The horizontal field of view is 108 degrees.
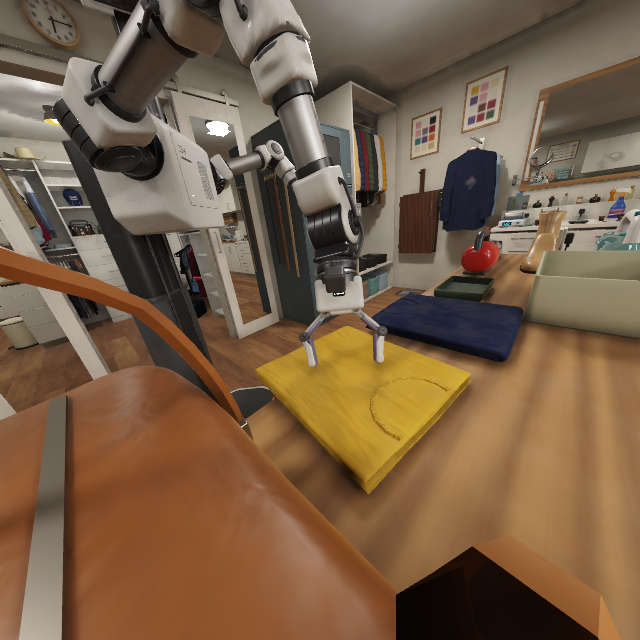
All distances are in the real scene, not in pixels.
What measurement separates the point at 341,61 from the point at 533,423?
3.15m

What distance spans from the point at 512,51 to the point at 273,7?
10.973ft

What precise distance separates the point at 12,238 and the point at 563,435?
7.816ft

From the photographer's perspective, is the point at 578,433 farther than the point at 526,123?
No

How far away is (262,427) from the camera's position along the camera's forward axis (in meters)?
0.30

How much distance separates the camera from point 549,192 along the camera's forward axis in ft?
7.34

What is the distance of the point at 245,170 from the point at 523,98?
2.87 meters

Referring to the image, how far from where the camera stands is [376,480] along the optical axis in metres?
0.22

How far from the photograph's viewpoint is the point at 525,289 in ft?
2.15

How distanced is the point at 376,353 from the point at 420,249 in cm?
322.1

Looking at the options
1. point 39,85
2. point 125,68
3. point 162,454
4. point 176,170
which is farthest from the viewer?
point 39,85

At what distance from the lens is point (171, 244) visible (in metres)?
3.45

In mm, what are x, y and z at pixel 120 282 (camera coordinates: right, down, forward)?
(-3061, -575, 3515)

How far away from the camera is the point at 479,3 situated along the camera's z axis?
1.69 metres

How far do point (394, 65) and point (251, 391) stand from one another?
3.31 meters

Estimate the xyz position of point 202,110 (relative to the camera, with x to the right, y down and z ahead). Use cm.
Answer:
(-95.1, -169.6, 185.5)

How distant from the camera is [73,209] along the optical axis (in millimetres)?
3144

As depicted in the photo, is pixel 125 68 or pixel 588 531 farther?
pixel 125 68

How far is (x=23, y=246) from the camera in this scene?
1.36m

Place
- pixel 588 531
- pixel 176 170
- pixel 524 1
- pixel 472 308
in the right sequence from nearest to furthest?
pixel 588 531, pixel 472 308, pixel 176 170, pixel 524 1

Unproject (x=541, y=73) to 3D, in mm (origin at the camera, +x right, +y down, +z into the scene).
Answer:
(1955, -2176, 2022)

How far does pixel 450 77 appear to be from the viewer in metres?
2.42

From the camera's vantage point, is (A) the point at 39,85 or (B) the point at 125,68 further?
(A) the point at 39,85
